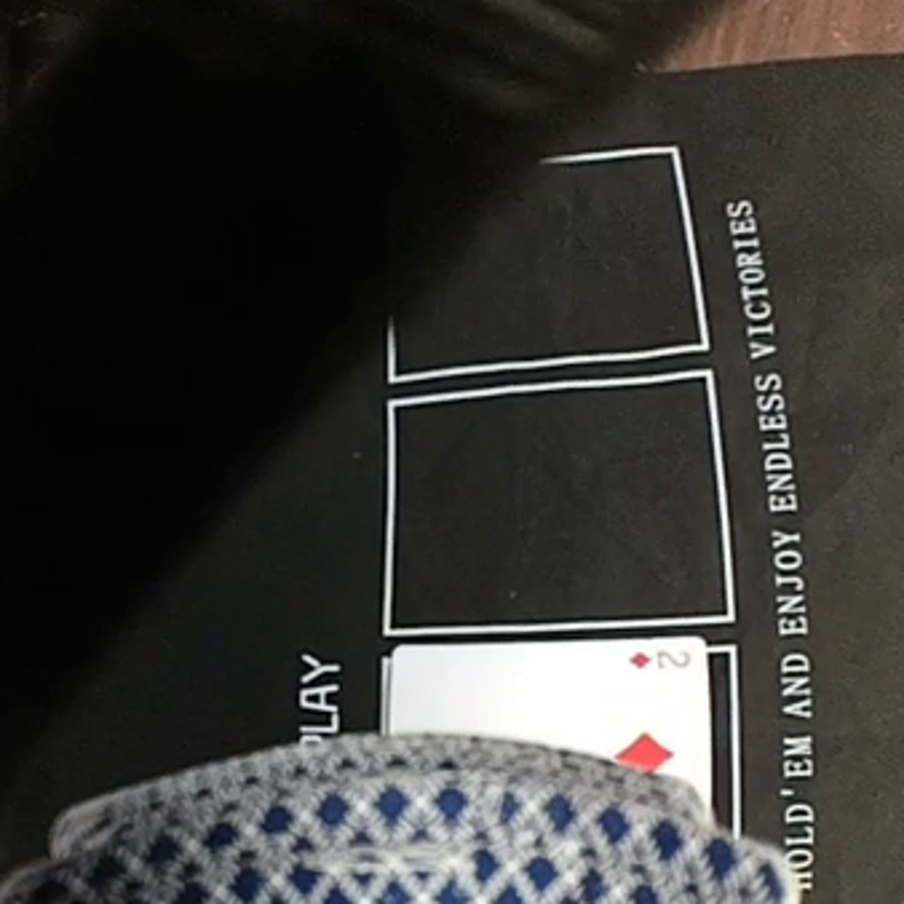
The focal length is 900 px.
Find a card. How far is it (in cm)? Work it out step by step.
Pixel: (611, 699)
Opposite edges: (386, 720), (710, 720)
Span in the image = 710 - 386 = 324 px
Actual span: about 8.6 cm
Depth = focal length * actual span / span in the image = 900 * 8.6 / 324 = 23.9 cm
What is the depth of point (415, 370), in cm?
26.7
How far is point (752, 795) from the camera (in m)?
0.21
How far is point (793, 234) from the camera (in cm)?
23.7
